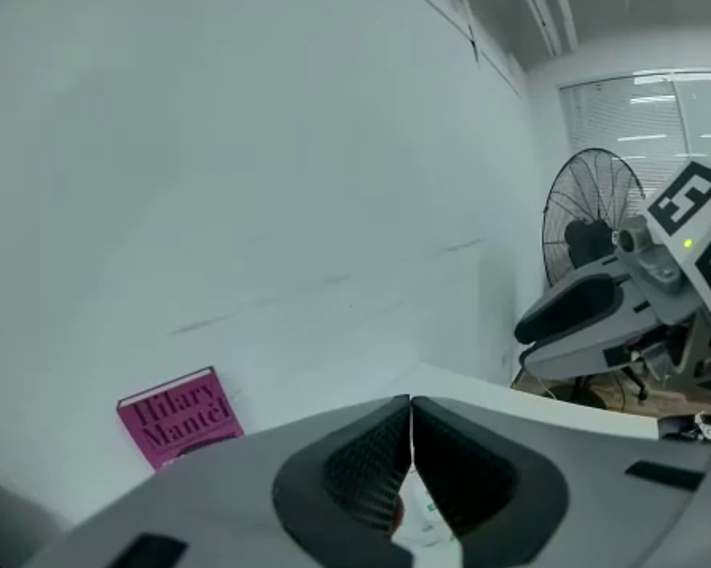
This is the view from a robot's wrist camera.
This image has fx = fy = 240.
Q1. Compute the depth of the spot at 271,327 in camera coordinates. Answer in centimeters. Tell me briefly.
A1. Looks like 42.9 centimetres.

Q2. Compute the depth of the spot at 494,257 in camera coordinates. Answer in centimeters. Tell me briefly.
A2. Looks like 98.4 centimetres.

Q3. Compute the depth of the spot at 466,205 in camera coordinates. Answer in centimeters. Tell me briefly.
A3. Looks like 80.7 centimetres.

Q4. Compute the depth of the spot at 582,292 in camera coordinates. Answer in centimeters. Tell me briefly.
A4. Looks like 14.8 centimetres.

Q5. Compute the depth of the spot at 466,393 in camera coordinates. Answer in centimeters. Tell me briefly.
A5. Looks like 50.4 centimetres.

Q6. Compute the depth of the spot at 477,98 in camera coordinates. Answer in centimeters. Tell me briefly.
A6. Looks like 86.9 centimetres.

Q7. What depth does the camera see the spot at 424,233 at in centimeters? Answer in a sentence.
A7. The camera is 66.7 centimetres from the spot at 424,233.

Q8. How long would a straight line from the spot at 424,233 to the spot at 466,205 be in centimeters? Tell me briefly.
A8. approx 29.4 centimetres

